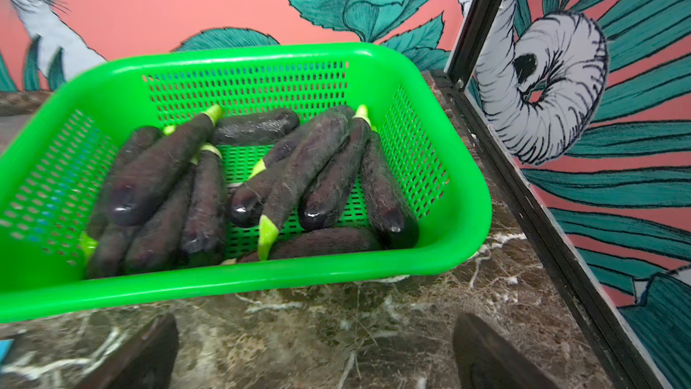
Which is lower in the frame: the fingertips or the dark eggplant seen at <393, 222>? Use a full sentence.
In the frame, the fingertips appear lower than the dark eggplant seen at <393, 222>.
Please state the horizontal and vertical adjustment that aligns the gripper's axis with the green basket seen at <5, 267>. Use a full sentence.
The sideways and vertical offset from the gripper's axis to the green basket seen at <5, 267> is 21.9 centimetres left and 6.0 centimetres down.
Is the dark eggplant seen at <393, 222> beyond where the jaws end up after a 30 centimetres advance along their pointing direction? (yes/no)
No
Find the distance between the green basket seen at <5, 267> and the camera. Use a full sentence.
The distance between the lens and the green basket is 19.8 centimetres.
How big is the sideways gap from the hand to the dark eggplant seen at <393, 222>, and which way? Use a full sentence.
With respect to the gripper tips, the lateral displacement of the dark eggplant seen at <393, 222> is 7.0 centimetres right.
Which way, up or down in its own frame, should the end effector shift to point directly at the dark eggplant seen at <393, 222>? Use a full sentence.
In the tool frame, the vertical direction toward the dark eggplant seen at <393, 222> is down.
